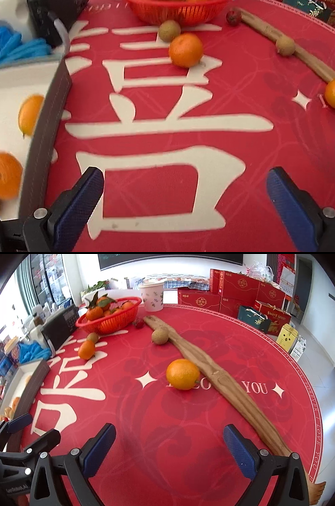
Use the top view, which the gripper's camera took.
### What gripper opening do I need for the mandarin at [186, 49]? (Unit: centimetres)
3.6 cm.

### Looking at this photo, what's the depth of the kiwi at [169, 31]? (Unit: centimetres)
23.0 cm.

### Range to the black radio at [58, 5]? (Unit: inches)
8.4 in.

